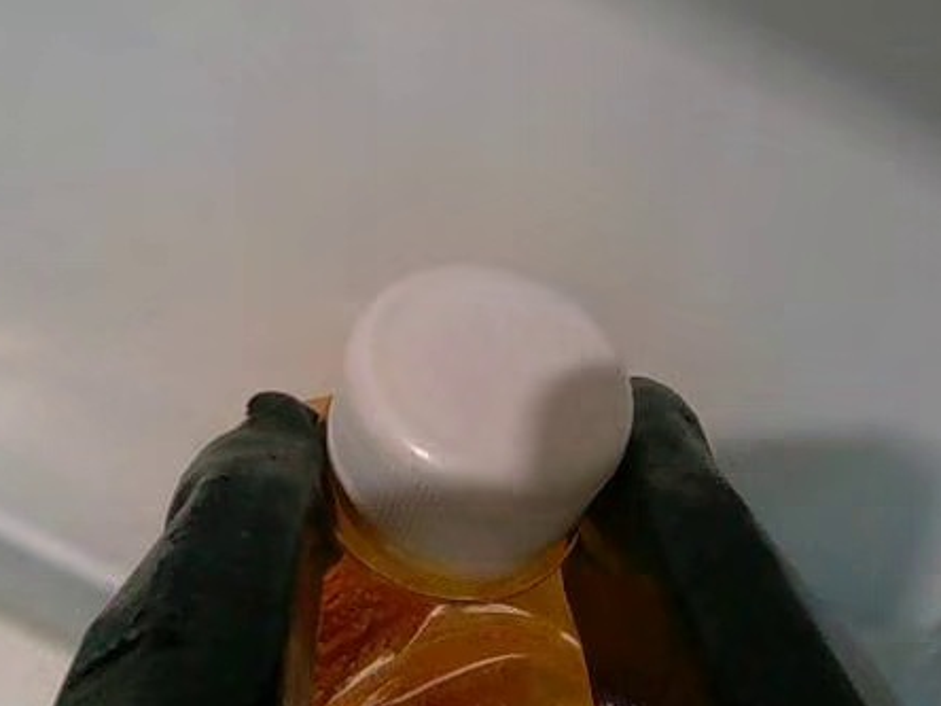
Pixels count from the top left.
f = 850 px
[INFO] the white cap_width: 26 millimeters
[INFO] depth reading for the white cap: 77 millimeters
